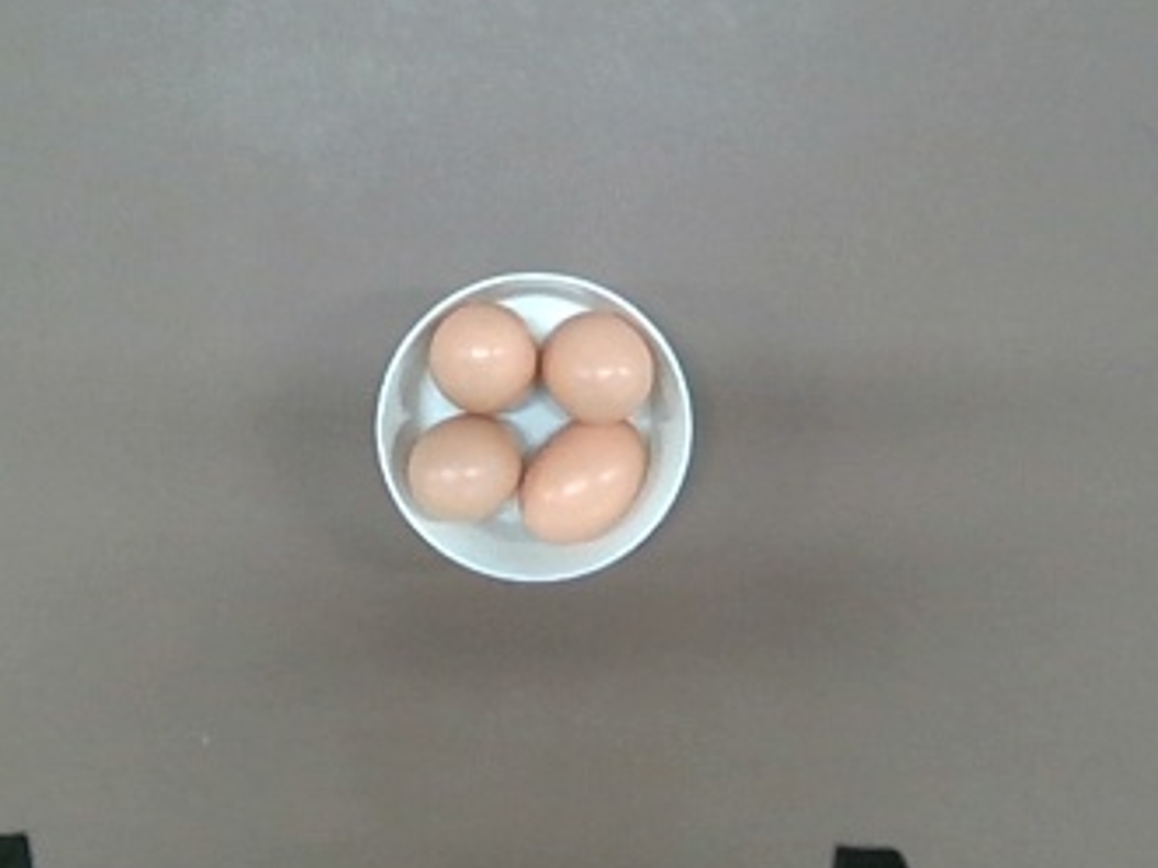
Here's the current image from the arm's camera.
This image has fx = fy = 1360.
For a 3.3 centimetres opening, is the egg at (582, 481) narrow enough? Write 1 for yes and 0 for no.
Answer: 0
